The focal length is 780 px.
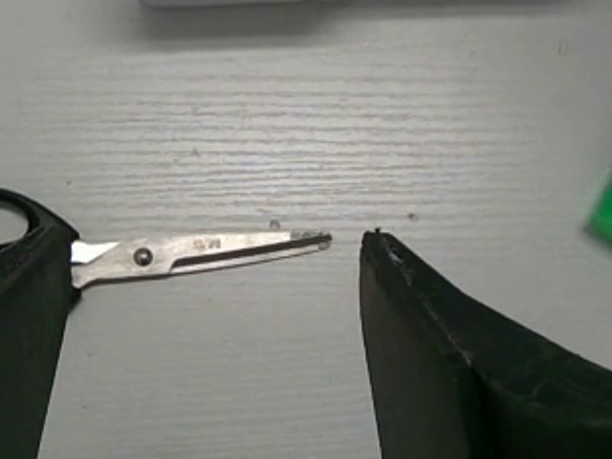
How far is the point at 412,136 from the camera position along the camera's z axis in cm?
31.5

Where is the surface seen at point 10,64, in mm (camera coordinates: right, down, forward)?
(-119, -66, 301)

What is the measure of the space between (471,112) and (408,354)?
0.227 metres

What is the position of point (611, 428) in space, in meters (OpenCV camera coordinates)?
(0.019, 0.012, 0.052)

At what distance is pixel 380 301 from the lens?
0.418 ft

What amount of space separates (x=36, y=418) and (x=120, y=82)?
0.202 metres

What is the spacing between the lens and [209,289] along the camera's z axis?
29.5 cm

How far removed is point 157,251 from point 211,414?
0.206ft

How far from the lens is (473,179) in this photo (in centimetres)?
31.4

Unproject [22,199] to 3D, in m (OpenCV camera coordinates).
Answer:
(-0.107, -0.011, 0.288)

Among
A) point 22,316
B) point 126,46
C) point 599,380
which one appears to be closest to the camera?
point 599,380

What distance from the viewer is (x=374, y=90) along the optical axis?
1.038 feet

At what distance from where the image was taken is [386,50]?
32.0 centimetres

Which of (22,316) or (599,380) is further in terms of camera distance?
(22,316)

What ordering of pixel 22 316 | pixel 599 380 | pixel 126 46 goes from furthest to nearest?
pixel 126 46, pixel 22 316, pixel 599 380

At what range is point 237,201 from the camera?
0.991ft

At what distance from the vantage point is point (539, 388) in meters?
0.078

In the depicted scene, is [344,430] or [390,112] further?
[390,112]

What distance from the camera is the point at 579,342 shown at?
1.009 feet

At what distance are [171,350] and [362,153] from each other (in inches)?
4.16

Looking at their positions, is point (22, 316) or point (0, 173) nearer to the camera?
point (22, 316)

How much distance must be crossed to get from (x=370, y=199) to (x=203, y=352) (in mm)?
87

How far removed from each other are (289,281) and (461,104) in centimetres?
10.1
